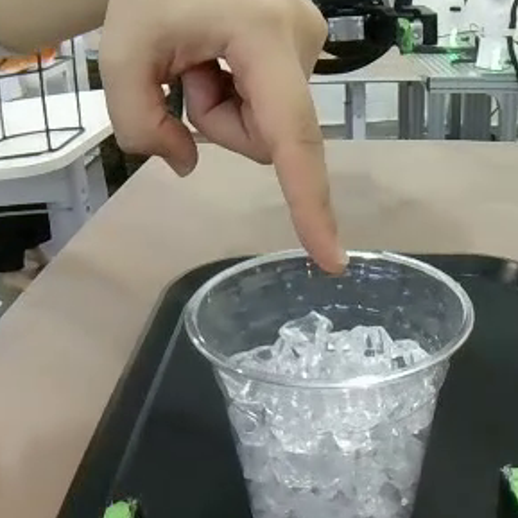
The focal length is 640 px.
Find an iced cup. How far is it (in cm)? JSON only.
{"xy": [328, 404], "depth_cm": 18.5}
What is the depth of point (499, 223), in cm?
55.5
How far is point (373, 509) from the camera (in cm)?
21.0
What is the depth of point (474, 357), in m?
0.371
